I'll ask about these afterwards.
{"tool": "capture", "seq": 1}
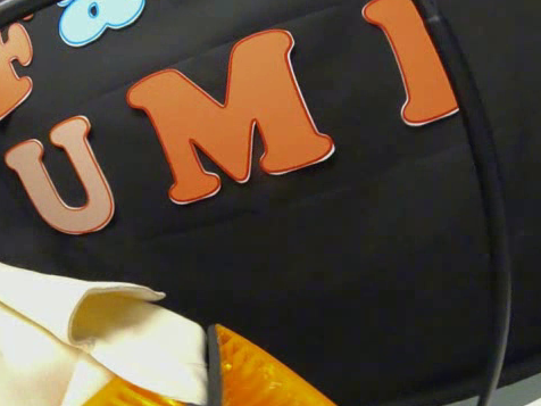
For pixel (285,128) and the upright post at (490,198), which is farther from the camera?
pixel (285,128)
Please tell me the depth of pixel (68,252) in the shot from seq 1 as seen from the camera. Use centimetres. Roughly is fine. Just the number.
90
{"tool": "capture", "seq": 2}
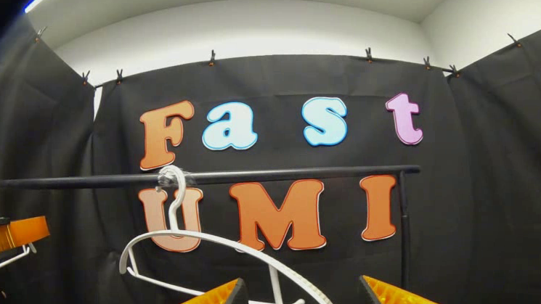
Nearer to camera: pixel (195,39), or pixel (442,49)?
pixel (195,39)
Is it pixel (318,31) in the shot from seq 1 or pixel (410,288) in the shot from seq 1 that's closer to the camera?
pixel (318,31) in the shot from seq 1
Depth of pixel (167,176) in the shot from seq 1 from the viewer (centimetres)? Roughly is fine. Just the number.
80
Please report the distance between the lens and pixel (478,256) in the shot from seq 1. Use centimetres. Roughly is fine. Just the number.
82
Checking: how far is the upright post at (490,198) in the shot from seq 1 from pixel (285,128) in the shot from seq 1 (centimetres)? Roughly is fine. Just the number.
52
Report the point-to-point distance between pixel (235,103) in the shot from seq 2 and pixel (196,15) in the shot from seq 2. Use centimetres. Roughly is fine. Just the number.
99
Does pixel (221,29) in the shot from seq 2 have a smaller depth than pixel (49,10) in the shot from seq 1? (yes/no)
no
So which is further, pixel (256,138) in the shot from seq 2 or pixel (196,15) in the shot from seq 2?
pixel (196,15) in the shot from seq 2
